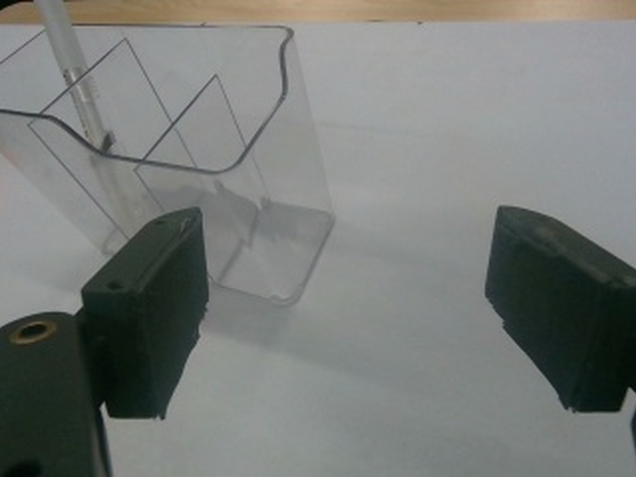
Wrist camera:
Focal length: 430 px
3D dist the spot at pixel (x=549, y=169) to the spot at pixel (x=587, y=277) - 177 millimetres
the spot at pixel (x=493, y=158) ↔ the spot at pixel (x=442, y=265) distance - 77 millimetres
farther from viewpoint the spot at pixel (x=406, y=324) vs the spot at pixel (x=493, y=158) - the spot at pixel (x=493, y=158)
the spot at pixel (x=587, y=277) z-depth - 70 millimetres
the spot at pixel (x=549, y=169) camera range - 224 millimetres
the spot at pixel (x=442, y=265) camera range - 200 millimetres
